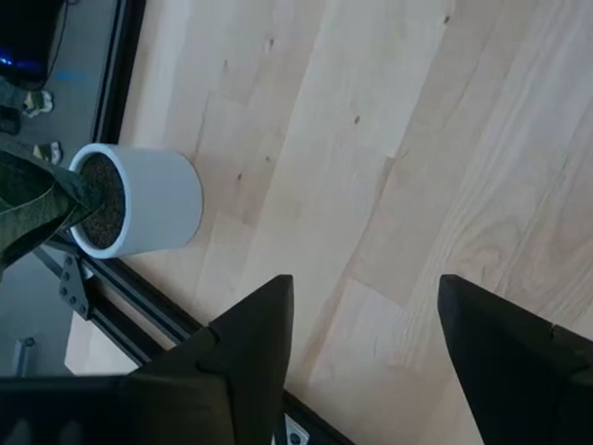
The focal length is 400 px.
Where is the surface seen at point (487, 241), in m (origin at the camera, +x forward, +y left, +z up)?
(0.240, -0.119, -0.012)

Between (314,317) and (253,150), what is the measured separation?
147 mm

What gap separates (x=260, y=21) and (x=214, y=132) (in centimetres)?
10.1

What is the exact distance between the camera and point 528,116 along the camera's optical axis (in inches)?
8.73

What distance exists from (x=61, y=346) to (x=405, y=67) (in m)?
2.748

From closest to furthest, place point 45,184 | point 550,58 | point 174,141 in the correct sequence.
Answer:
point 550,58
point 45,184
point 174,141

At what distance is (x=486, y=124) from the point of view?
0.771 feet

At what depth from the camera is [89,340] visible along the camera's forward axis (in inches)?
20.16

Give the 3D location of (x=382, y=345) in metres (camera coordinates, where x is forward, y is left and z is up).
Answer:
(0.286, -0.063, -0.090)

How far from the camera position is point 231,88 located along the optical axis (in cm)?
35.1

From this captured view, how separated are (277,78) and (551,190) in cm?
21.6

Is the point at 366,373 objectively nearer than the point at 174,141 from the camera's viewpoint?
Yes

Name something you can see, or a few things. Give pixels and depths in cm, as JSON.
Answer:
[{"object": "potted plant", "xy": [137, 202], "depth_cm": 32.6}]

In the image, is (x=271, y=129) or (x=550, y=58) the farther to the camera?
(x=271, y=129)

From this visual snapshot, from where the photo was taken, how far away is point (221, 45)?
355 mm

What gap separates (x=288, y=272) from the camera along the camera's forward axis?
1.086 ft

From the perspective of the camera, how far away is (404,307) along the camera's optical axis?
0.901 feet

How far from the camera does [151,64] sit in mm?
409
